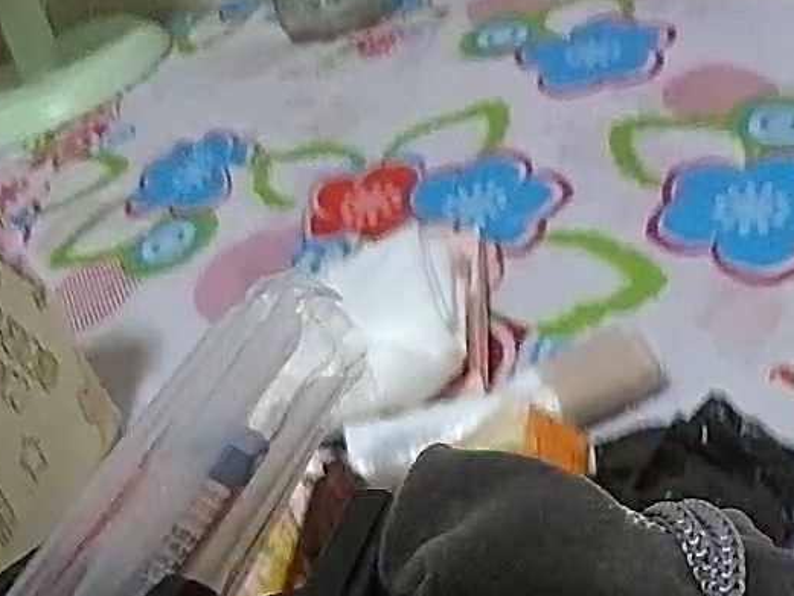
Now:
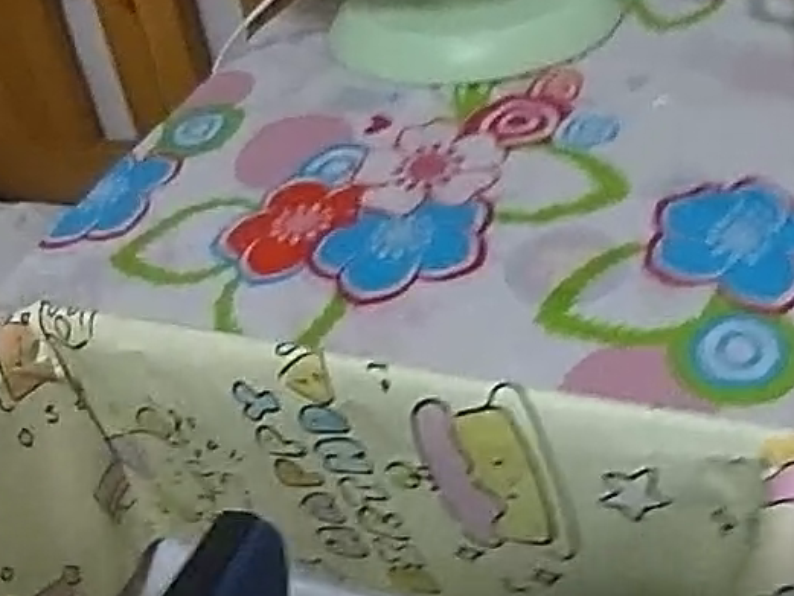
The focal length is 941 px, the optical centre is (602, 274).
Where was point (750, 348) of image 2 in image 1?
[176, 238]
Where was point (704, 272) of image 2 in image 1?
[161, 201]
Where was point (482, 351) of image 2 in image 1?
hidden
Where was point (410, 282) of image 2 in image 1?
out of view
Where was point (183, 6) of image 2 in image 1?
out of view
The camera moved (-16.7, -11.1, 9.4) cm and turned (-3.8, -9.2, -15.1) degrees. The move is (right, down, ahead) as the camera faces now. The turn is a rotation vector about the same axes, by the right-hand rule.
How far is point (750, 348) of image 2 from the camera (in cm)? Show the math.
In image 1: (176, 238)
Lens distortion: too large to triangulate
Depth ≈ 32.6 cm
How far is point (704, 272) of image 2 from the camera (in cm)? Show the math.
In image 1: (161, 201)
Lens distortion: too large to triangulate
Depth ≈ 35.9 cm
